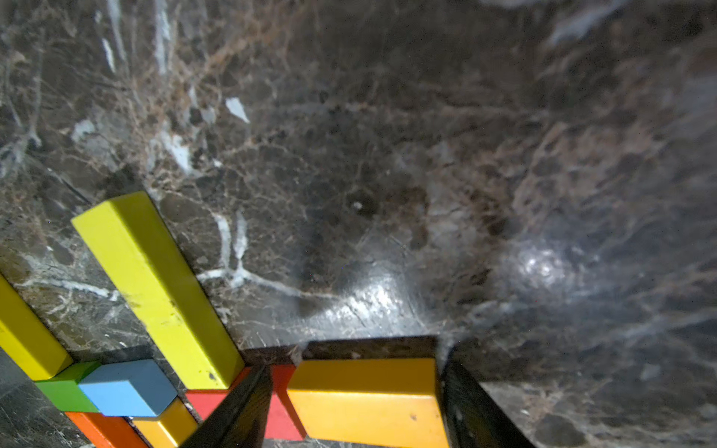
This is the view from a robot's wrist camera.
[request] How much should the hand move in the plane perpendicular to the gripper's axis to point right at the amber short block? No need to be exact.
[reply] 3 mm to the right / 3 mm down
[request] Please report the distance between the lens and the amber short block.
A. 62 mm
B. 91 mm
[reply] B.
